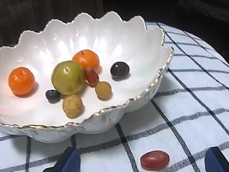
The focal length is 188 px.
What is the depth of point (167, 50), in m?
0.232
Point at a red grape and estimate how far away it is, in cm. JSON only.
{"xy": [154, 160], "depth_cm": 17.8}
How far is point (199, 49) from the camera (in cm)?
35.8
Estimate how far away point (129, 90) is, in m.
0.260
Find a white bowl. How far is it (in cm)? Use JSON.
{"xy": [71, 126], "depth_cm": 15.5}
